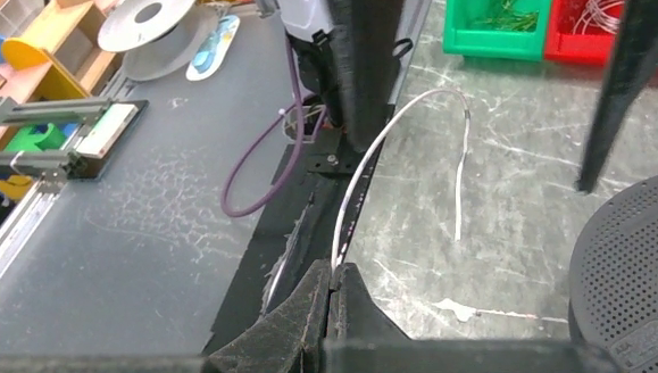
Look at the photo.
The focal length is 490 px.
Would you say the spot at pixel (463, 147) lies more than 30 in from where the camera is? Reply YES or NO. NO.
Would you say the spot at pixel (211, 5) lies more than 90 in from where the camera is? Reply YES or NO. NO.
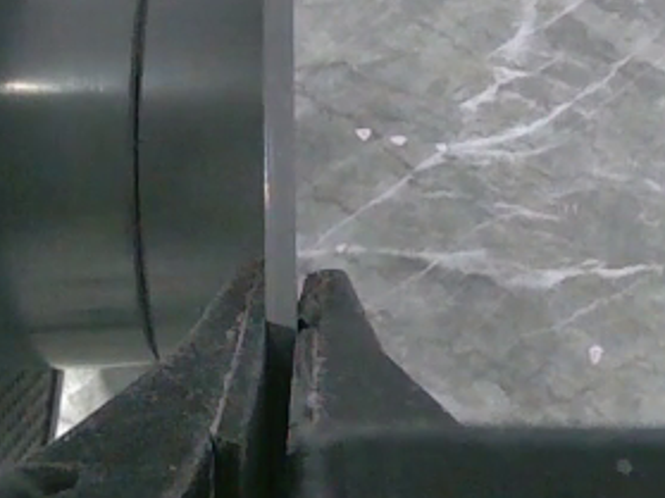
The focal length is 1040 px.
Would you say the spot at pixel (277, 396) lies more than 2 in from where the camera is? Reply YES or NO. YES.
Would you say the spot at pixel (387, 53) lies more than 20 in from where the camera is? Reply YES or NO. NO.
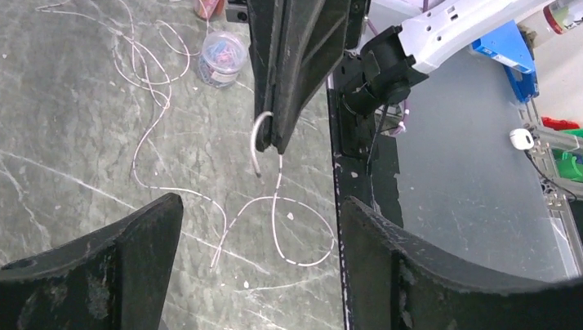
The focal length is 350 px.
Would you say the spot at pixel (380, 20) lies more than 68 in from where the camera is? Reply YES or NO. NO.
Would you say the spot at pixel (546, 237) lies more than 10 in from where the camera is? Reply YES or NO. YES.
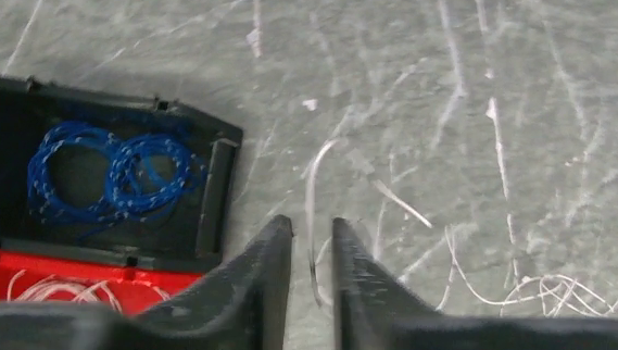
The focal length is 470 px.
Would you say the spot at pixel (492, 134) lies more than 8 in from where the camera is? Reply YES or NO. YES.
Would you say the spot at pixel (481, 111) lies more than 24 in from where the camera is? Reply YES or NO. NO.
